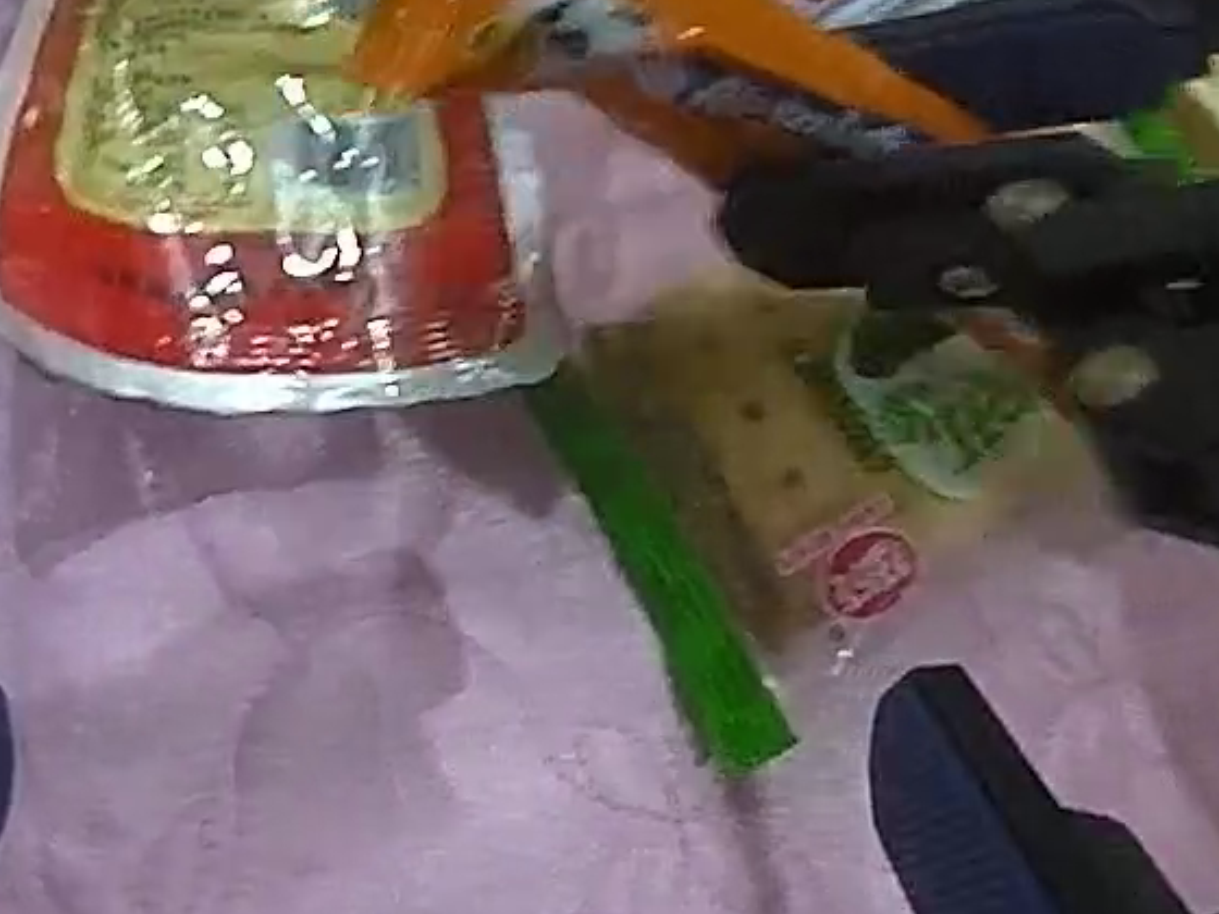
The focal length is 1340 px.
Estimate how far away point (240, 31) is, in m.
0.191
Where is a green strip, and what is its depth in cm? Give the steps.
Position in the image: (675, 577)
Edge pixels: (559, 368), (760, 767)
Span in the image = √((760 - 559)² + (767 - 368)²) = 447 px
Actual span ≈ 5.9 cm
Depth = focal length · actual span / span in the image = 1340 · 5.9 / 447 = 17.7 cm
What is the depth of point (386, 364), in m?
0.173
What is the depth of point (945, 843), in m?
0.091
